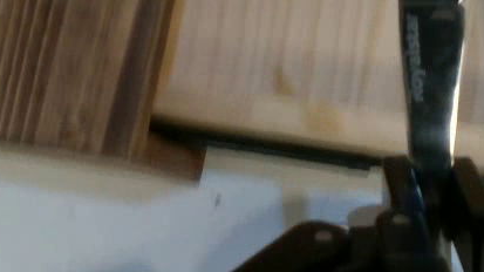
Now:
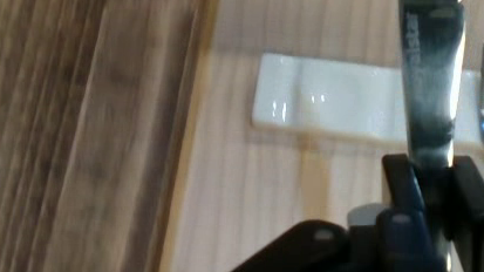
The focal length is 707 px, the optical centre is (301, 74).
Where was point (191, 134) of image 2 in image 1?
out of view
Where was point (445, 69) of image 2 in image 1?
moved
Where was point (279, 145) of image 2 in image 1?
out of view
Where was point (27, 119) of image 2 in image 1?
out of view
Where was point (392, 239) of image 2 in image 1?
on the gripper
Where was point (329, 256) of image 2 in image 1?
on the gripper
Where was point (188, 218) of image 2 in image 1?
out of view
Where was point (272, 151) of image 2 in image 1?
out of view
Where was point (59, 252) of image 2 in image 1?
out of view
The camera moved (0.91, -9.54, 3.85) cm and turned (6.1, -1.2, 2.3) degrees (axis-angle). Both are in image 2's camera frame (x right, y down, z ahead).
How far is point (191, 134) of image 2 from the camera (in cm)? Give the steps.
In image 1: out of view, so can't triangulate
Estimated depth ≈ 44.9 cm
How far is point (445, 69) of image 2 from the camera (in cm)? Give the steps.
In image 1: it moved, so can't triangulate
Estimated depth ≈ 16.2 cm
